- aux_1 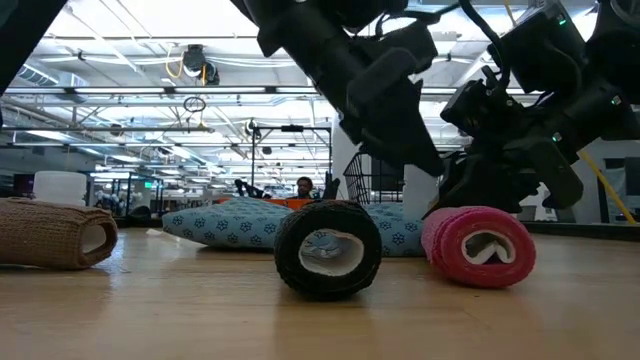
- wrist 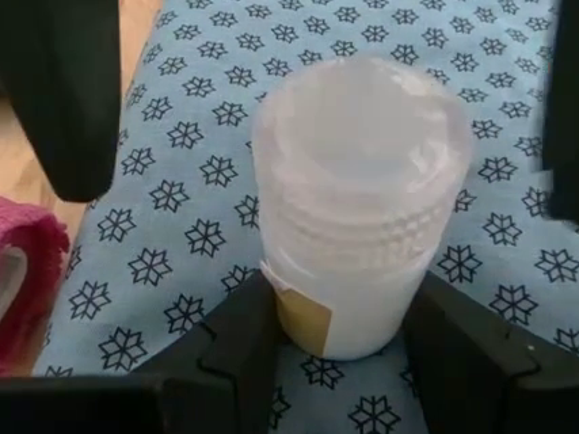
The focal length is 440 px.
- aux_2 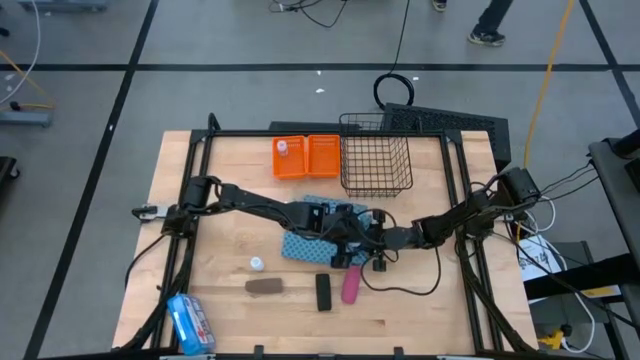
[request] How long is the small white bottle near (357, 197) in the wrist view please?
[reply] It's about 0.058m long.
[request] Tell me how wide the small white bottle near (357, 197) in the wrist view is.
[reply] Maybe 0.032m.
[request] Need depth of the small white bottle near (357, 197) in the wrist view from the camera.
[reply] Close to 0.063m.
